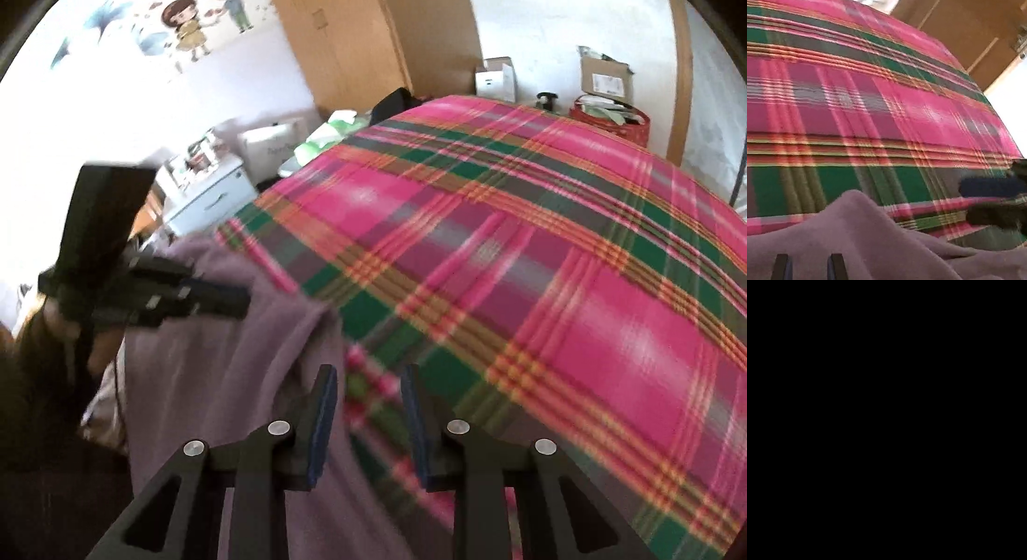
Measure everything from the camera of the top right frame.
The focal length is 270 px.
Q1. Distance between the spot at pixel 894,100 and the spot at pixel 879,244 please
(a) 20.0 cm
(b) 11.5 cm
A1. a

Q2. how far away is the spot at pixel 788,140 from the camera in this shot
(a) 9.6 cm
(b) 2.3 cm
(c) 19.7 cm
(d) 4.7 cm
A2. c

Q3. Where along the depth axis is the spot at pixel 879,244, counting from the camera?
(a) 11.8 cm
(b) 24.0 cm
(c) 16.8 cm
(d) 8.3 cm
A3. c

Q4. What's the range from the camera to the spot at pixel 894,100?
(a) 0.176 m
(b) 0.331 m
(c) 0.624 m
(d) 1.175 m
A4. b

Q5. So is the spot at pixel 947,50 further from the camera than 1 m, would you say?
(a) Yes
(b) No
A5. b

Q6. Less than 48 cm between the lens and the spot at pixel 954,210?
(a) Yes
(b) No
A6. a

